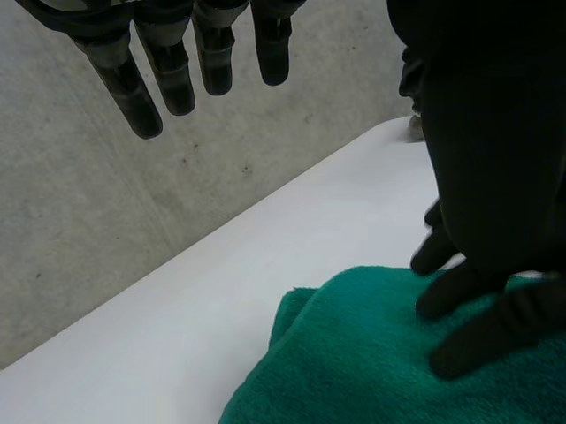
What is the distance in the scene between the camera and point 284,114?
79.6 centimetres

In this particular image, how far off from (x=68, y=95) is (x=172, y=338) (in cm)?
44.2

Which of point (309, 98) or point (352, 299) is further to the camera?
point (309, 98)

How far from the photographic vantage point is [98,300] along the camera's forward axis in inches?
24.00

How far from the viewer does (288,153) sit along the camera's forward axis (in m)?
0.81

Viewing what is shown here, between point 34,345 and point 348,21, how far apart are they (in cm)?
96.4

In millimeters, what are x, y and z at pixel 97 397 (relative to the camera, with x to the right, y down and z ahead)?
(-192, 189, 354)

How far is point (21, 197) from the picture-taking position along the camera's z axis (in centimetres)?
54.1

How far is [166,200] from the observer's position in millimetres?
665

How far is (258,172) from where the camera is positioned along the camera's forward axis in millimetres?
770

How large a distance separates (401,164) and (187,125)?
0.41m

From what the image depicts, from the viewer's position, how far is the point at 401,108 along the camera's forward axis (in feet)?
3.33

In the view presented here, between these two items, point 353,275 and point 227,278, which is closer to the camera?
point 353,275

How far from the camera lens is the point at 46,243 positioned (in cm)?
56.3

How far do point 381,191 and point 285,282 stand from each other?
218mm

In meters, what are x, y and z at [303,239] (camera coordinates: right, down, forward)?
(0.027, 0.034, 0.480)

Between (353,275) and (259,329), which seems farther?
(259,329)
